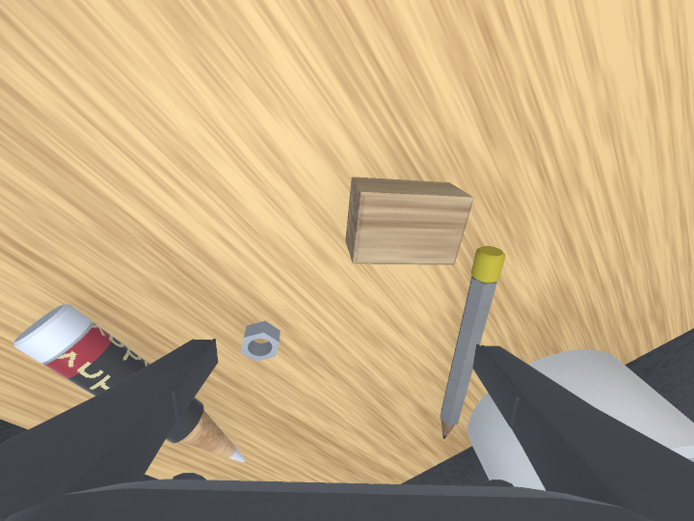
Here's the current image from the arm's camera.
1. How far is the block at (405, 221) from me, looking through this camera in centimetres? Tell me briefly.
In this image, the depth of the block at (405, 221) is roughly 9 centimetres.
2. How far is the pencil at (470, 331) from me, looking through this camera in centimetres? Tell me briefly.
In this image, the depth of the pencil at (470, 331) is roughly 12 centimetres.
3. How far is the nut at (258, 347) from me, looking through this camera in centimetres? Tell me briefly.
In this image, the depth of the nut at (258, 347) is roughly 12 centimetres.
